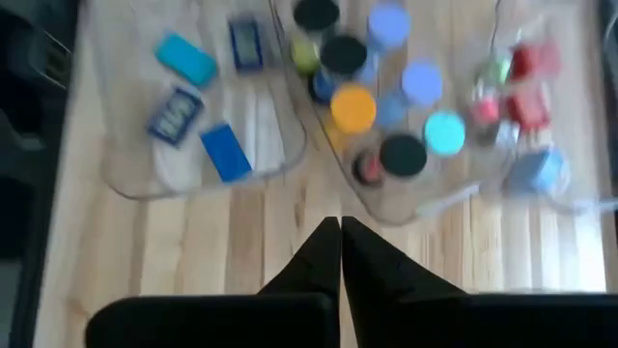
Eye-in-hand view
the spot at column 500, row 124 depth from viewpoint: 39.3 centimeters.
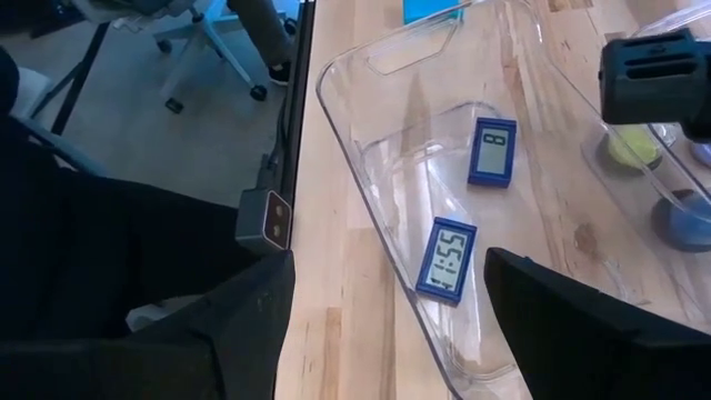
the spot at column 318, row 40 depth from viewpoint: 43.5 centimeters.
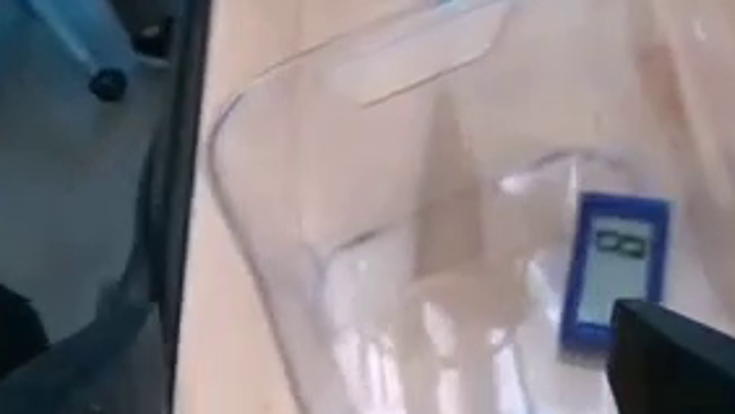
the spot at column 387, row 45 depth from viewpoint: 30.0 centimeters.
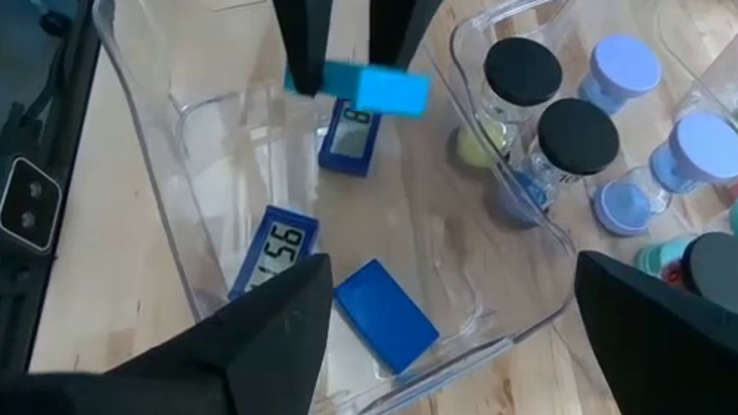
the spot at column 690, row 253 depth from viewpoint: 22.9 centimeters.
